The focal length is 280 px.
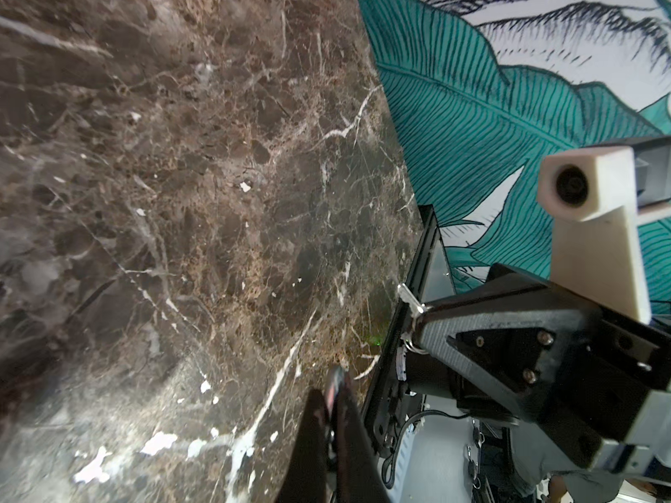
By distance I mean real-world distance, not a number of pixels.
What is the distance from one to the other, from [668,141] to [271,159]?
21.9cm

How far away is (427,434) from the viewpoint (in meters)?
0.42

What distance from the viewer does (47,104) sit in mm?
112

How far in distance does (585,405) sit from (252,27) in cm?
30.2

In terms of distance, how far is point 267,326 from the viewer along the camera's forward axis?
0.20 m

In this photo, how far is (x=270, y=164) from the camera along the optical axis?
21.2 cm

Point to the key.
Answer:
(407,298)

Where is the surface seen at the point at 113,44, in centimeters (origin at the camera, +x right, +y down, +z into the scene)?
(-10.7, -9.3, 13.3)

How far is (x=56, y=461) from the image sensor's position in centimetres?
10.9

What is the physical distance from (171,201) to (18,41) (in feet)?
0.25

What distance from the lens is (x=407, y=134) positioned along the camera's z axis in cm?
50.5

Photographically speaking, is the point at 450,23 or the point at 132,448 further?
the point at 450,23

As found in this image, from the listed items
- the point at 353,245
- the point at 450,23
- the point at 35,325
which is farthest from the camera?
the point at 450,23

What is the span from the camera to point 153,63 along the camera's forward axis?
0.15 m

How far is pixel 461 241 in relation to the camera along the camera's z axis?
582mm

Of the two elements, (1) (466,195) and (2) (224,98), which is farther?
(1) (466,195)

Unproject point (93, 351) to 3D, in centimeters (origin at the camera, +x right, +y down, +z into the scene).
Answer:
(-10.2, 3.9, 12.0)
